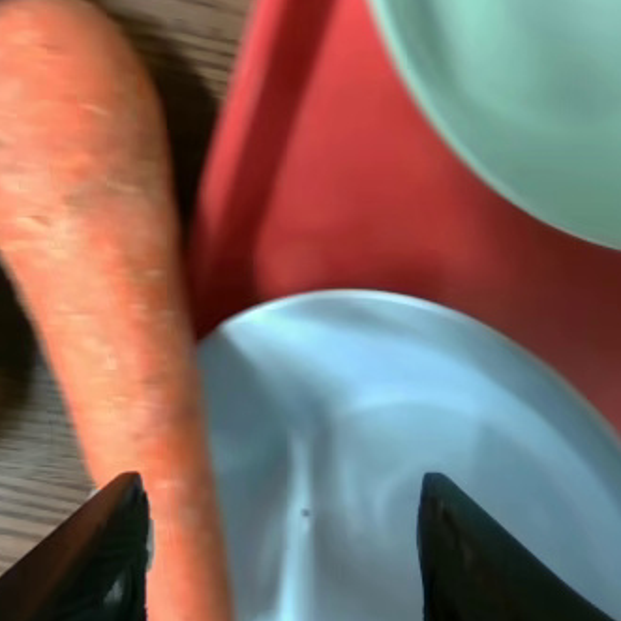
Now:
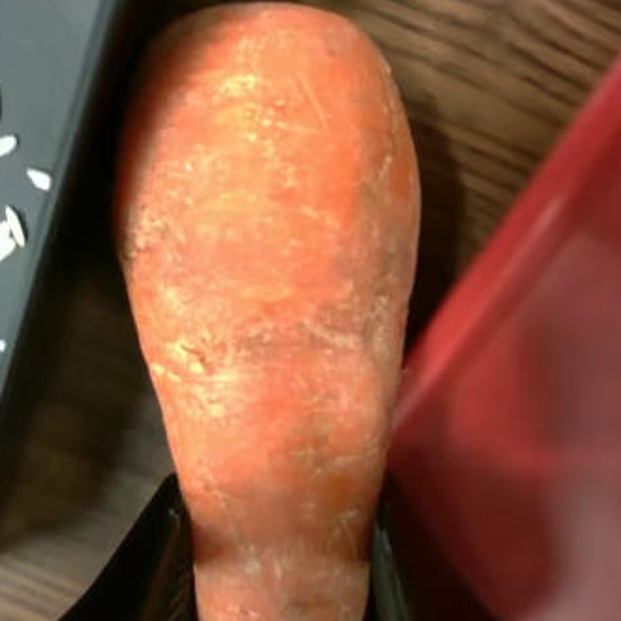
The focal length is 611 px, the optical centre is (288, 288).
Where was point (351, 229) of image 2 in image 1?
[110, 106]
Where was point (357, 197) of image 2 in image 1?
[108, 83]
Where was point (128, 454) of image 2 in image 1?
[38, 354]
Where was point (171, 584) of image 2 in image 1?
on the gripper
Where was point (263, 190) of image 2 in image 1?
[43, 89]
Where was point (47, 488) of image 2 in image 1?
out of view
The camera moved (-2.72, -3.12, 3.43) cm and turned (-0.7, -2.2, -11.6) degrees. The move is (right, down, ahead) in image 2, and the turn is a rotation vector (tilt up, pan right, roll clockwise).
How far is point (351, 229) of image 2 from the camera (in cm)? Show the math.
In image 1: (110, 106)
Lens distortion: small
Corrected for the turn = (110, 106) rotated by (0.7, 2.2, 11.6) degrees = (175, 70)
Shift in x = 175 - 351 = -176 px
Pixels from centre = 175 - 288 = -113 px
Depth = (focal length × move right - pixels from centre × move ahead) / shift = (611 × (-2.72) - (-113) × 3.43) / (-176) = (-1661.92 - (-387.59)) / (-176) = -1274.33 / (-176) = 7.2 cm
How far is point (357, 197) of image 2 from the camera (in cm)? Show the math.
In image 1: (108, 83)
Lens distortion: small
Corrected for the turn = (108, 83) rotated by (0.7, 2.2, 11.6) degrees = (178, 47)
Shift in x = 178 - 357 = -179 px
Pixels from centre = 178 - 288 = -110 px
Depth = (focal length × move right - pixels from centre × move ahead) / shift = (611 × (-2.72) - (-110) × 3.43) / (-179) = (-1661.92 - (-377.3)) / (-179) = -1284.62 / (-179) = 7.2 cm
